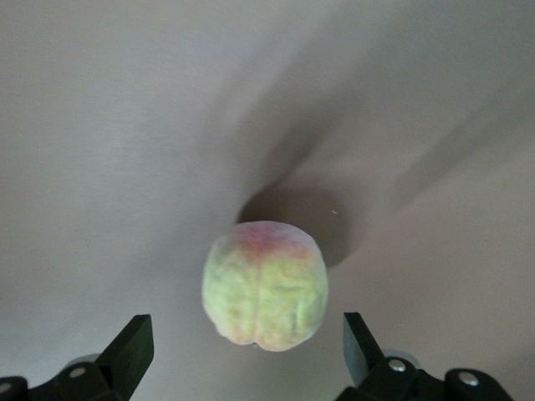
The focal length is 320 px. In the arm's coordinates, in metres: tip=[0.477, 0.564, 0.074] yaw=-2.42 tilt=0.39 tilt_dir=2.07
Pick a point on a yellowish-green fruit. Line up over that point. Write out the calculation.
Yellowish-green fruit: at (265, 284)
Spot straight below the gripper: (248, 319)
Gap right in the image: about 0.007 m
Gap up in the image: about 0.017 m
Image right, in the arm's axes = (cos(yaw), sin(yaw)) = (cos(-2.42), sin(-2.42)) = (-0.751, -0.661)
Image up, in the arm's axes = (-sin(yaw), cos(yaw)) = (0.661, -0.751)
Move = gap right * image right + gap up * image up = 0.007 * (-0.751, -0.661) + 0.017 * (0.661, -0.751) = (0.006, -0.017) m
New position = tip + move = (0.477, 0.564) + (0.006, -0.017) = (0.483, 0.547) m
Distance to move = sqrt(0.006^2 + (-0.017)^2) = 0.018 m
Lined up to begin with (within 0.02 m)? 0.018 < 0.02, so yes
